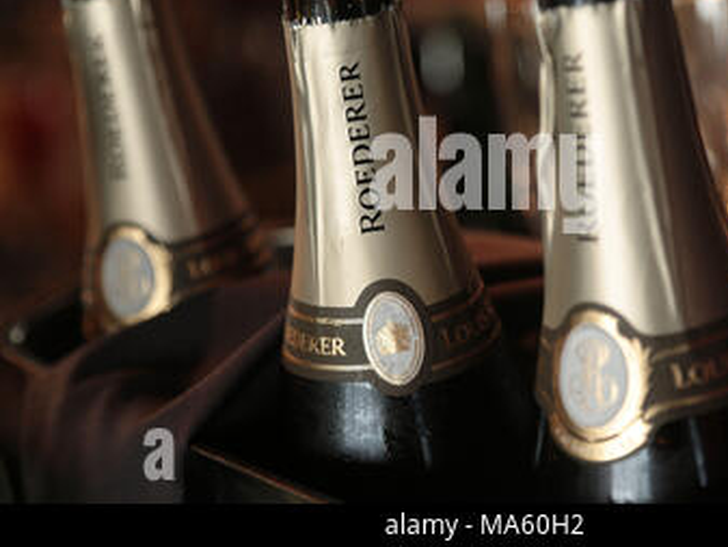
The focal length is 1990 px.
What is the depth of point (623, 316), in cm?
43.1
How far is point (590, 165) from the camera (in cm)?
42.5
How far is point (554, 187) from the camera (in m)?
0.438
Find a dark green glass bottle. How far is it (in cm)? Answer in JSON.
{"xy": [638, 232], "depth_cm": 42.7}
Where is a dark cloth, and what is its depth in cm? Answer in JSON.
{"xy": [143, 394], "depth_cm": 49.5}
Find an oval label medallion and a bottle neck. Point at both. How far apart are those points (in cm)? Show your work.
Oval label medallion: pixel (592, 377), depth ≈ 43.4 cm
Bottle neck: pixel (634, 176), depth ≈ 42.3 cm
Gap across the image ≈ 4.4 cm
Depth gap = 43.4 − 42.3 = 1.1 cm
Straight-line distance = √(gap across the image² + depth gap²) = √(4.4² + 1.1²) = 4.5 cm
